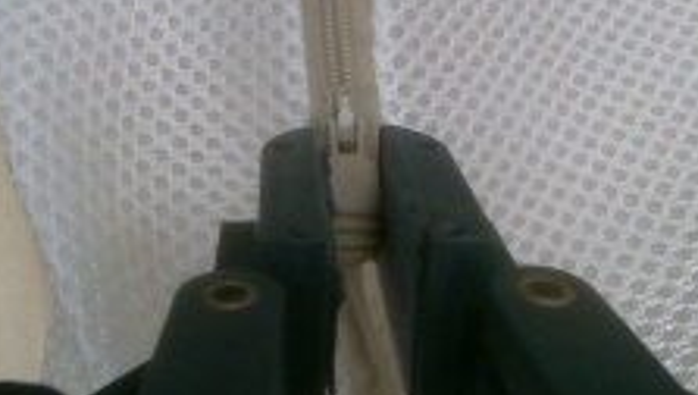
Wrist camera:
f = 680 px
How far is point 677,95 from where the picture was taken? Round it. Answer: 0.14 metres
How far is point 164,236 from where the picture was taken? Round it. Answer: 0.13 metres
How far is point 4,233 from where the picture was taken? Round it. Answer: 0.15 metres
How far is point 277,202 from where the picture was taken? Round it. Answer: 0.08 metres
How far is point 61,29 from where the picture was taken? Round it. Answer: 0.14 metres
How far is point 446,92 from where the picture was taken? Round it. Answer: 0.14 metres
